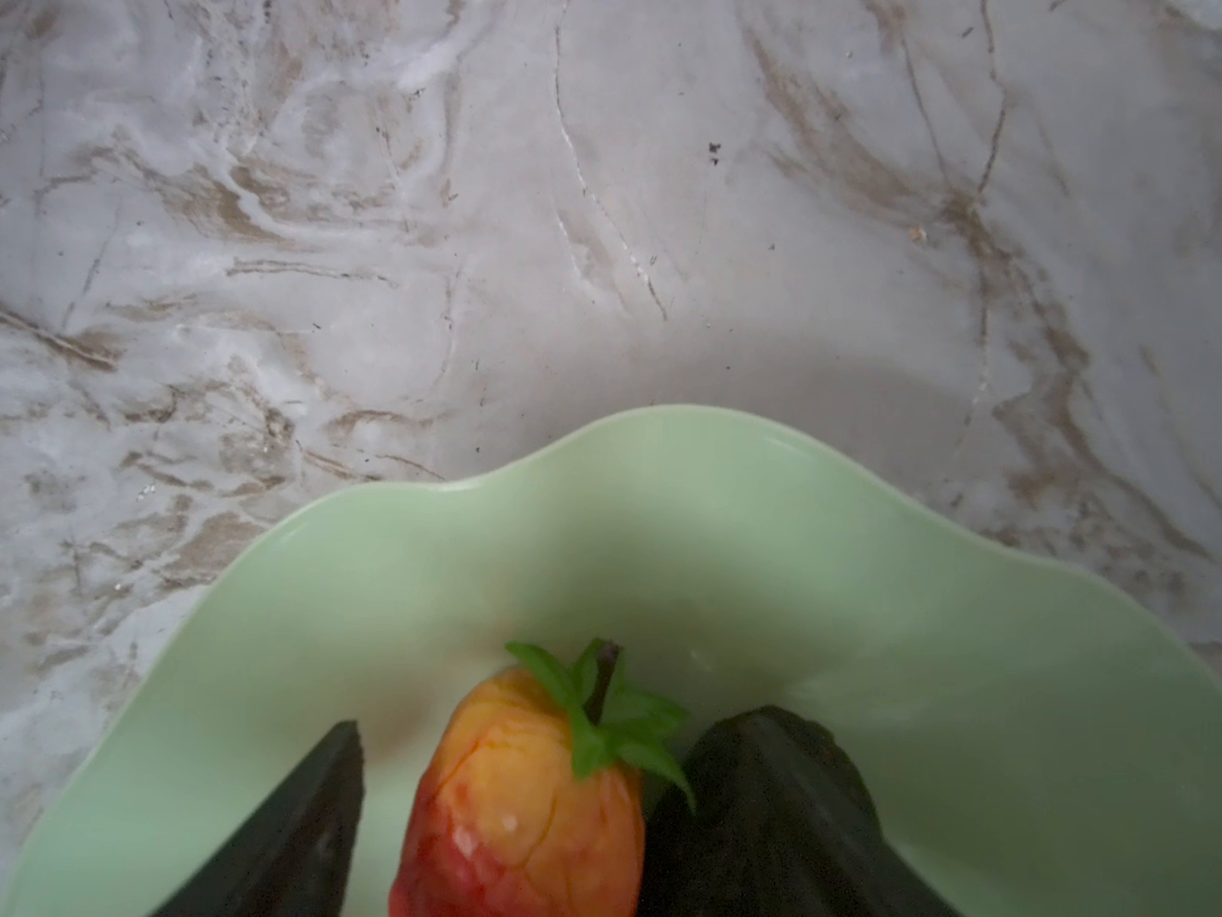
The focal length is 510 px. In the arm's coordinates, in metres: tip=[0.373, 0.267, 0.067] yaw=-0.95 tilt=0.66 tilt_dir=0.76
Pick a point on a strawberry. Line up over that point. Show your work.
Strawberry: at (521, 811)
Where the gripper would land: (548, 745)
Gap right in the image ≈ -0.004 m
Gap up in the image ≈ -0.008 m
Image right, in the arm's axes = (cos(yaw), sin(yaw)) = (cos(-0.95), sin(-0.95)) = (0.582, -0.813)
Image up, in the arm's axes = (-sin(yaw), cos(yaw)) = (0.813, 0.582)
Move = gap right · image right + gap up · image up = -0.004 · (0.582, -0.813) + (-0.008) · (0.813, 0.582) = (-0.009, -0.001) m
New position = tip + move = (0.373, 0.267) + (-0.009, -0.001) = (0.364, 0.266) m
Length of the move = √((-0.009)² + (-0.001)²) = 0.009 m
Lined up to begin with (within 0.02 m)? 0.009 < 0.02, so yes
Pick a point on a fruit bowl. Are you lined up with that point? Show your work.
Fruit bowl: at (704, 491)
Where the gripper would land: (548, 745)
Gap right in the image ≈ 0.028 m
Gap up in the image ≈ 0.043 m
Image right, in the arm's axes = (cos(yaw), sin(yaw)) = (cos(-0.95), sin(-0.95)) = (0.582, -0.813)
Image up, in the arm's axes = (-sin(yaw), cos(yaw)) = (0.813, 0.582)
Move = gap right · image right + gap up · image up = 0.028 · (0.582, -0.813) + 0.043 · (0.813, 0.582) = (0.051, 0.002) m
New position = tip + move = (0.373, 0.267) + (0.051, 0.002) = (0.424, 0.269) m
Length of the move = √(0.051² + 0.002²) = 0.051 m
Lined up (within 0.02 m)? 0.051 ≥ 0.02, so no
